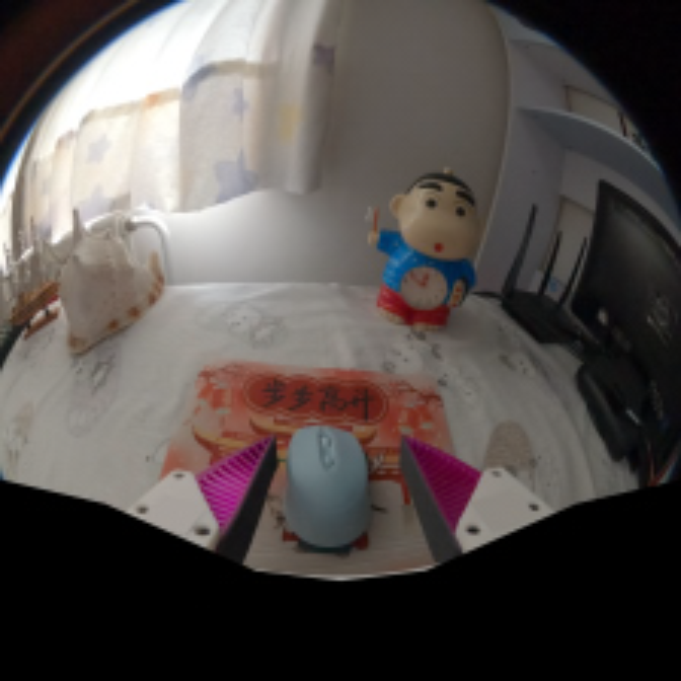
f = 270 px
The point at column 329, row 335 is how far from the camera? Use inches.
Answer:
13.1in
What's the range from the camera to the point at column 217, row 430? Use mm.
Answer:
210mm
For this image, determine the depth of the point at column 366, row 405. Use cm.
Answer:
25.7cm
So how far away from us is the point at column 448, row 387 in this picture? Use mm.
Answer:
289mm
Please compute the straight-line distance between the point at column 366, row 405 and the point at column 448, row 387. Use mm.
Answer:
106mm
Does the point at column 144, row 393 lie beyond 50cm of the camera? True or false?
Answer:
False
